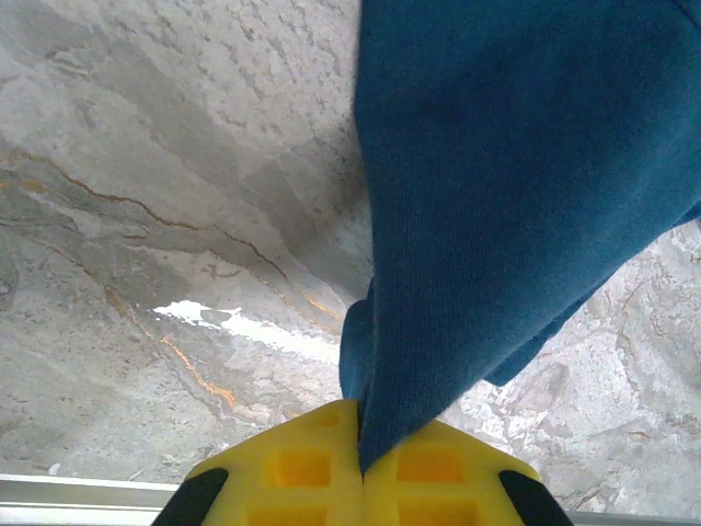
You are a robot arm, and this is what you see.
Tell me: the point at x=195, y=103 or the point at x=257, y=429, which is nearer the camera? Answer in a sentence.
Of the point at x=195, y=103 and the point at x=257, y=429, the shallower in depth is the point at x=195, y=103.
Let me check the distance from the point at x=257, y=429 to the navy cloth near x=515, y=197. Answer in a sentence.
The point at x=257, y=429 and the navy cloth near x=515, y=197 sit about 110 mm from each other.
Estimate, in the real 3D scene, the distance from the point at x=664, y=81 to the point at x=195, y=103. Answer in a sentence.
Taking depth into account, the point at x=664, y=81 and the point at x=195, y=103 are 142 mm apart.
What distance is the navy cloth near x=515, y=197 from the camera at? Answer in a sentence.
In camera coordinates, the navy cloth near x=515, y=197 has a depth of 119 mm.
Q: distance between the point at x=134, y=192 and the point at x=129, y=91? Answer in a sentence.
From the point at x=134, y=192 to the point at x=129, y=91 it is 23 mm.
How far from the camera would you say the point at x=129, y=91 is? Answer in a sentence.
In camera coordinates, the point at x=129, y=91 has a depth of 94 mm.
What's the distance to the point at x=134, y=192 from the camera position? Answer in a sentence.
The distance between the camera and the point at x=134, y=192 comes out to 102 mm.
